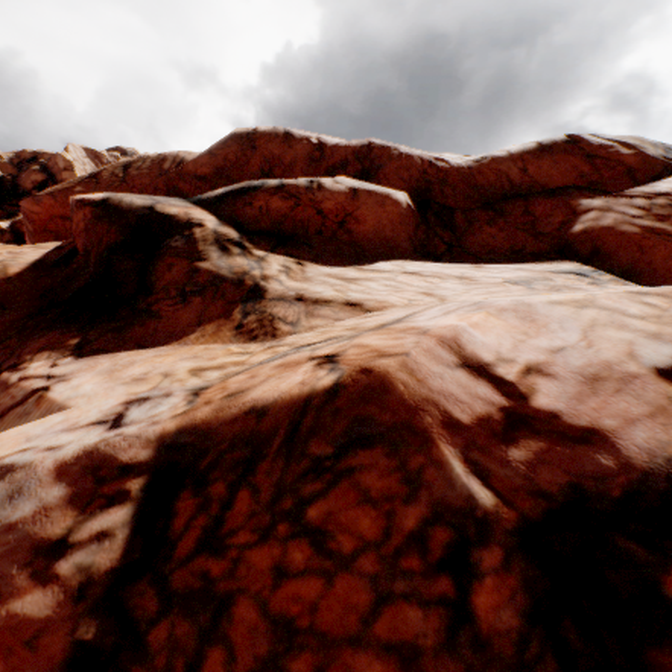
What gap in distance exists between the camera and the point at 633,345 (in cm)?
564

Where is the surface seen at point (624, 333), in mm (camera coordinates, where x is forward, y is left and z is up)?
(5840, -3141, 72)

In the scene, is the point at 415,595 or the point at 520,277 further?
the point at 520,277

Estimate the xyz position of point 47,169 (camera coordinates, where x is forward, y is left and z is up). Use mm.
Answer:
(68040, 44522, 25667)

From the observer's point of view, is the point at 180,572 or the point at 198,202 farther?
the point at 198,202

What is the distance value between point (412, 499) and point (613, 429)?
1909 millimetres

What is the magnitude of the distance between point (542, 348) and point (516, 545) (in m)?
2.47

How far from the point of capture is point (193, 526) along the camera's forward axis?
4667 millimetres

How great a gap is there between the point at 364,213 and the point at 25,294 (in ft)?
35.6

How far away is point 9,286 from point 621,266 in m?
17.9

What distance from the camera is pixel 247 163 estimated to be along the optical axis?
60.2 ft

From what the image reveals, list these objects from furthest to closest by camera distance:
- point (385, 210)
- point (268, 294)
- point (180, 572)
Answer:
1. point (385, 210)
2. point (268, 294)
3. point (180, 572)

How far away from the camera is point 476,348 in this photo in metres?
5.45

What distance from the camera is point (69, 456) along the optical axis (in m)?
5.36

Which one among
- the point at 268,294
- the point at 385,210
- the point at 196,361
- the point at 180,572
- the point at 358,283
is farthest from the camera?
the point at 385,210

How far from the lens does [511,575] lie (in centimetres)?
369

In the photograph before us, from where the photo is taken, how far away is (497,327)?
588 centimetres

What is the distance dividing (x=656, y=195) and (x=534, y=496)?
15560mm

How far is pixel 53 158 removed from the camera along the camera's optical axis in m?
67.6

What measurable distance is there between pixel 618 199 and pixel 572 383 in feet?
44.2

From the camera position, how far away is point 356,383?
193 inches

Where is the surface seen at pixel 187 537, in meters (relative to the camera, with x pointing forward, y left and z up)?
(4.63, 1.40, -1.84)

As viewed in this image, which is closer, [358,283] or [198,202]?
[358,283]
